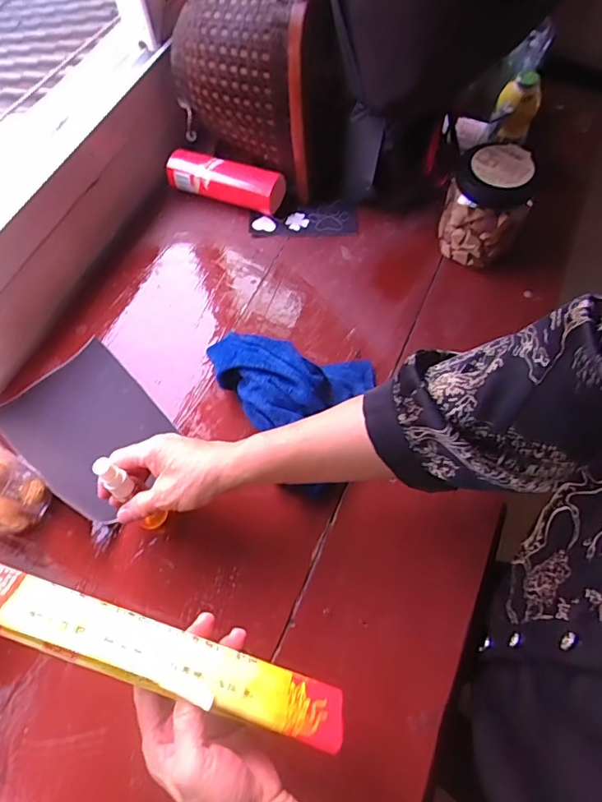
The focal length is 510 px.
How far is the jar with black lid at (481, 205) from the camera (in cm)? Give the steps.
Edges: (515, 143), (458, 264)
Actual span ≈ 16.2 cm
Span in pixels = √((515 - 458)² + (264 - 143)²) = 134 px
Distance from the camera = focal length · actual span / span in pixels = 510 · 16.2 / 134 = 61.7 cm
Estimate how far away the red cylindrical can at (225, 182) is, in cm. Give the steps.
Edges: (166, 164), (283, 197)
Actual span ≈ 16.5 cm
Span in pixels = √((283 - 166)² + (197 - 164)²) = 122 px
Distance from the camera = focal length · actual span / span in pixels = 510 · 16.5 / 122 = 69.0 cm
